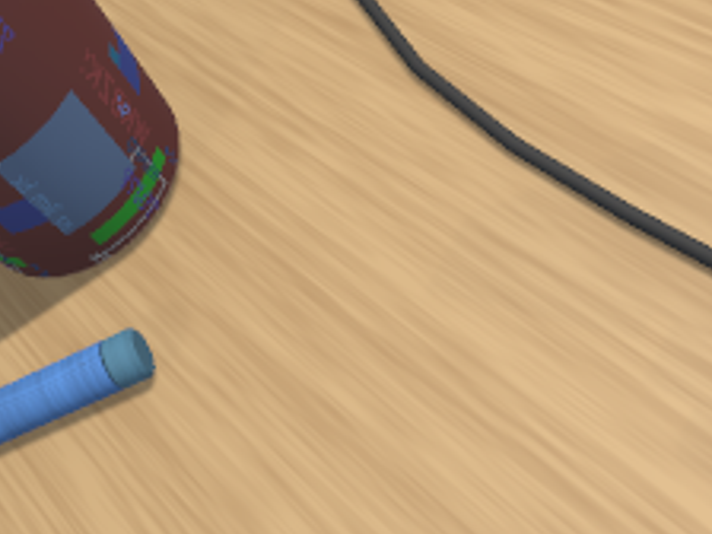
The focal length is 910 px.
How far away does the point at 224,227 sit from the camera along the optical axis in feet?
0.86

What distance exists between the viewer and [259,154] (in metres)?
0.27

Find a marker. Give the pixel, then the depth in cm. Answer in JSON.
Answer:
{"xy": [17, 408], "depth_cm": 23.7}

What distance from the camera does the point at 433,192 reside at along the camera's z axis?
0.25 m

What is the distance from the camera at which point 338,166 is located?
26.2cm

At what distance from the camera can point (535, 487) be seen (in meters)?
0.21

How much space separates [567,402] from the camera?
21.6cm

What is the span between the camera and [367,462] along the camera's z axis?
22.0 cm

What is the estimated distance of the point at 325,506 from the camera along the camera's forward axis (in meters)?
0.22
